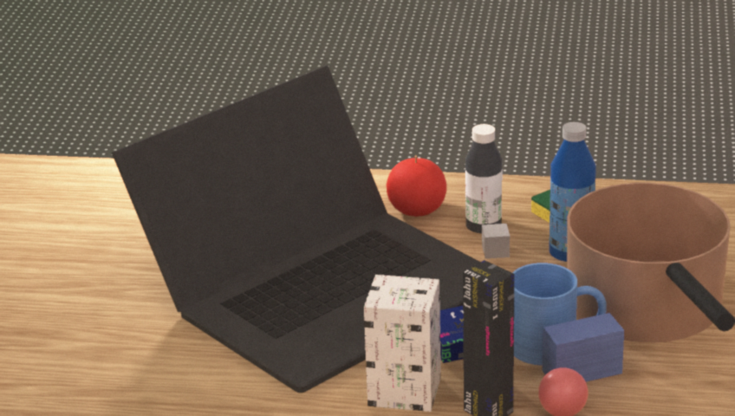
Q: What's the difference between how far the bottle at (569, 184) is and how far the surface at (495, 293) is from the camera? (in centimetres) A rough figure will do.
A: 34 centimetres
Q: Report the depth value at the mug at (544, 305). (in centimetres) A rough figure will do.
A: 218 centimetres
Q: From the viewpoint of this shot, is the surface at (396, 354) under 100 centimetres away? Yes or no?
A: no
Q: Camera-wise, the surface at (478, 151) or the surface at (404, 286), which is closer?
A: the surface at (404, 286)
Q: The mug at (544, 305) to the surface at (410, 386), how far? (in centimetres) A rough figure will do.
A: 19 centimetres
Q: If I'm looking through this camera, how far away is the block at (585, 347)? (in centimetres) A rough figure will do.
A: 216 centimetres
